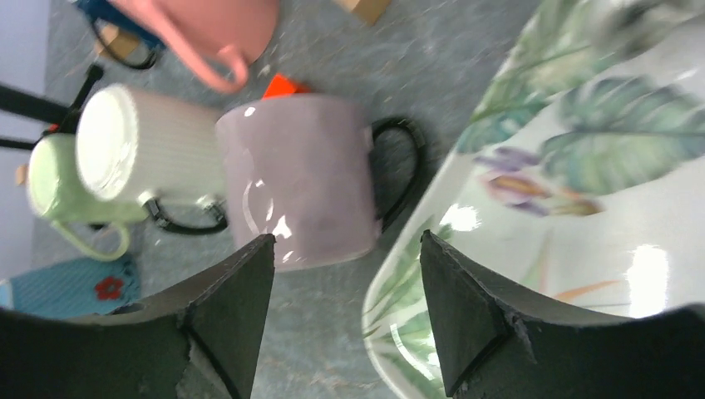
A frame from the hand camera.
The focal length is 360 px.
In normalised coordinates running from -1 at the left edge to +1 at the right edge, is the salmon-pink mug @ (216,29)'s horizontal coordinate negative or positive? Answer: negative
In a photo editor, should I drag the green mug @ (62,203) right or left to bring it horizontally closer to the salmon-pink mug @ (216,29)? Answer: right
Compared with panning right, does panning the camera left carry less or more chance of the leaf-print tray @ (549,199) blocking the middle of the view? Answer: less
Suppose the green mug @ (62,203) is slid to the left in the camera's view while the gripper stays still. Relative to the gripper, is the green mug @ (62,203) moving toward it or away from it? Answer: away from it
